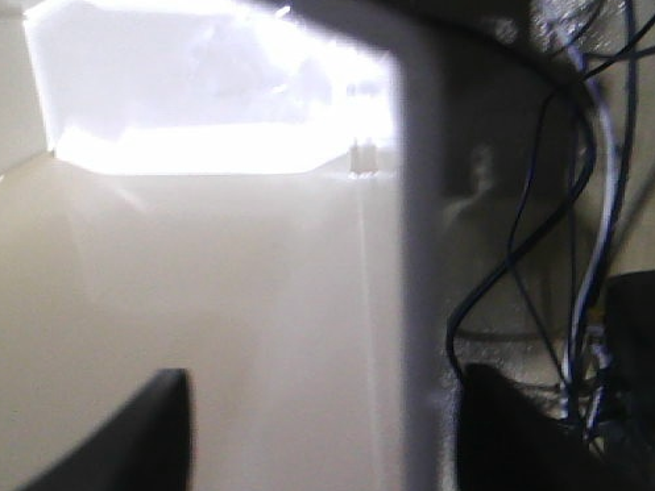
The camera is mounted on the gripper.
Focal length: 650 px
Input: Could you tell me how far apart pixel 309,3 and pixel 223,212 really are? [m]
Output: 0.354 m
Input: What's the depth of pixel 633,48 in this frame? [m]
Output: 0.541 m
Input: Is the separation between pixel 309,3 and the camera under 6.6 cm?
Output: no
